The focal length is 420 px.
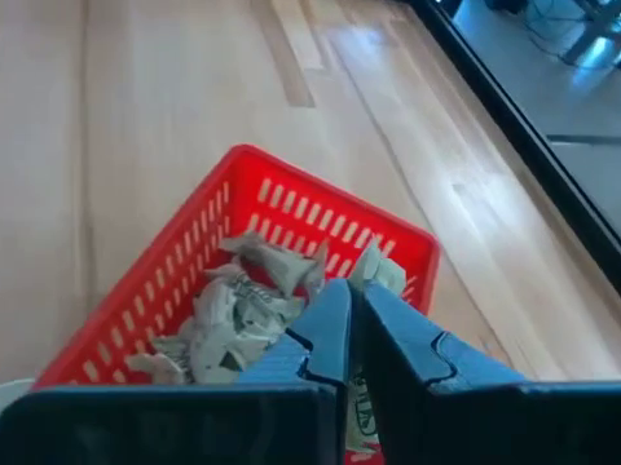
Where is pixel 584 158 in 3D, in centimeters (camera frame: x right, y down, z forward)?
(134.1, -36.4, 200.6)

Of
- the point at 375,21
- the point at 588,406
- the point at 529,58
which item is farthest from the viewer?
the point at 529,58

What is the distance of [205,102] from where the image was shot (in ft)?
0.996

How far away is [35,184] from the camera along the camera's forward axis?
229 mm

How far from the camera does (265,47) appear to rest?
1.201 feet

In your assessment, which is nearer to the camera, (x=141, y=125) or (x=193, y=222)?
(x=193, y=222)

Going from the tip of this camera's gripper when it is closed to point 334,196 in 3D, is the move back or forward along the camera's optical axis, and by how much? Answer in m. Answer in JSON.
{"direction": "forward", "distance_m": 0.098}

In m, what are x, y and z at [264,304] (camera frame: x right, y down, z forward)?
(-0.021, 0.033, 0.196)

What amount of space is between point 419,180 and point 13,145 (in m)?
0.262

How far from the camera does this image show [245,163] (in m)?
0.208

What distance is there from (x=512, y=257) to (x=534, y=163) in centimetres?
11.7

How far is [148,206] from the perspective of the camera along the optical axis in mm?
240

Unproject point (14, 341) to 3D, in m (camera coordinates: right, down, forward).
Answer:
(-0.126, 0.047, 0.183)

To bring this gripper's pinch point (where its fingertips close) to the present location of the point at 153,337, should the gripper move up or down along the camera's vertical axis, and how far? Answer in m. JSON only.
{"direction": "down", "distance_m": 0.028}

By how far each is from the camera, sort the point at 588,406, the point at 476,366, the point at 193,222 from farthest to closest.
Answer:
the point at 193,222
the point at 476,366
the point at 588,406

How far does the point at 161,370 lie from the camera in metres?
0.165

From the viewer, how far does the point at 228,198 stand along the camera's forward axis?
0.210 m

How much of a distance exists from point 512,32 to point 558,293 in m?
3.059

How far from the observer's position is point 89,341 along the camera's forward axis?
0.140m

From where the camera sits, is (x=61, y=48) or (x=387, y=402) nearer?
(x=387, y=402)

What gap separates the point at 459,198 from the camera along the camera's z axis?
0.318 metres

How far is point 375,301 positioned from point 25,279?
0.183m

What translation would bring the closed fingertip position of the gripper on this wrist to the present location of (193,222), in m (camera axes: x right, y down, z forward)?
(-0.064, -0.022, 0.075)

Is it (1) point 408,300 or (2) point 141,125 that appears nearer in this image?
(1) point 408,300

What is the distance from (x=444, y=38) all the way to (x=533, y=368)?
366 mm

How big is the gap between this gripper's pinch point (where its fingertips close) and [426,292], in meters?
0.085

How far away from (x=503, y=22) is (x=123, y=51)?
3.183 m
